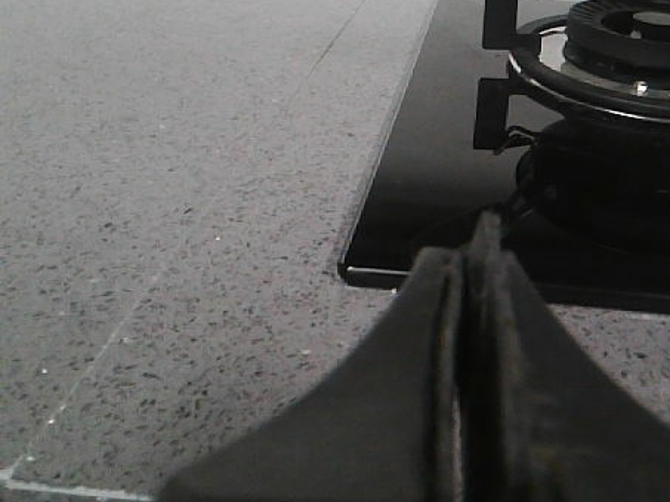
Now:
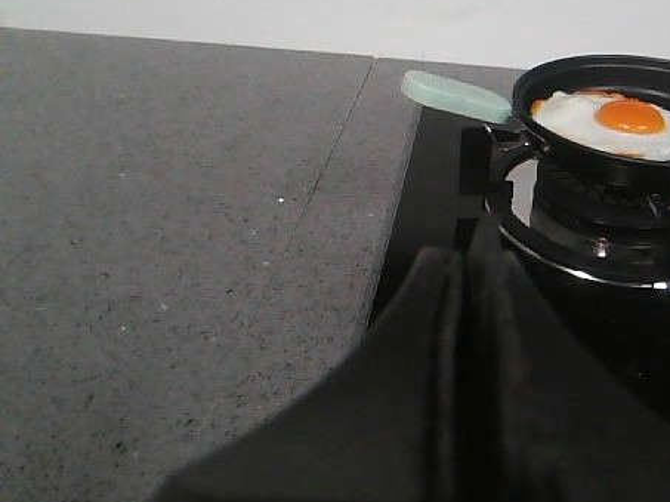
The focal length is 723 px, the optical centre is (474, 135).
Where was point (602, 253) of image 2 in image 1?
[641, 93]
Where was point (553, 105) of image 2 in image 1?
out of view
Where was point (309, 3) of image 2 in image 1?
out of view
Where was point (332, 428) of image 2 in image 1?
on the gripper
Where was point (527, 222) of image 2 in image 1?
[558, 69]
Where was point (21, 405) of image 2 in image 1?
out of view
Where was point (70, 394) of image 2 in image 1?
[50, 187]
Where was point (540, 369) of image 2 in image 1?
on the gripper
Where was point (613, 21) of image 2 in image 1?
out of view
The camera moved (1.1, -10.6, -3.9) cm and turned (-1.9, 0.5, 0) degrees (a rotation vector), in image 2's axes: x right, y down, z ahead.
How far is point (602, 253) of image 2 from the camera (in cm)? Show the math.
In image 1: (641, 93)
Lens distortion: small
With the camera's turn undone = (641, 93) rotated by (1.9, -0.5, 0) degrees = (635, 69)
Disparity in y = 69 - 253 = -184 px
Pixels from centre = 69 - 135 = -66 px
Depth = (focal length * move down - pixels from centre * move ahead) / disparity = (723 * (-10.6) - (-66) * (-3.9)) / (-184) = (-7663.8 - 257.4) / (-184) = -7921.2 / (-184) = 43.0 cm
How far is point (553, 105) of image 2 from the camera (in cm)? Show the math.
In image 1: out of view, so can't triangulate
Depth ≈ 47.6 cm
